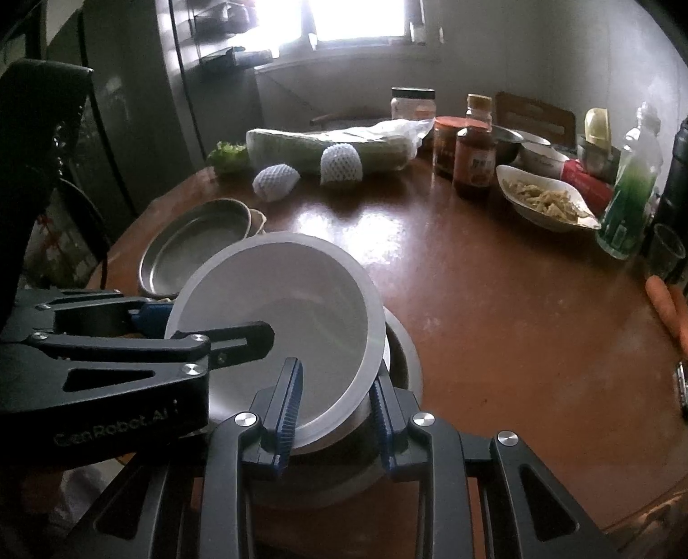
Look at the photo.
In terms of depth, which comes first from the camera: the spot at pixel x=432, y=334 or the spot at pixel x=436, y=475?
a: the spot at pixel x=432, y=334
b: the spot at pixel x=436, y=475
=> b
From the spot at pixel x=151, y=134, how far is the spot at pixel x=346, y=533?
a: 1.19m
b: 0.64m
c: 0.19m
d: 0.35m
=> a
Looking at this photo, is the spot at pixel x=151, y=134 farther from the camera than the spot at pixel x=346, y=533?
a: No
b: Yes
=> b
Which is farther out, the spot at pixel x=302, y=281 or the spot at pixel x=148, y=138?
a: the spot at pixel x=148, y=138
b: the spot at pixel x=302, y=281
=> a
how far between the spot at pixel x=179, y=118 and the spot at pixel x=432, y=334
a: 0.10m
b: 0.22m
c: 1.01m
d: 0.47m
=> c
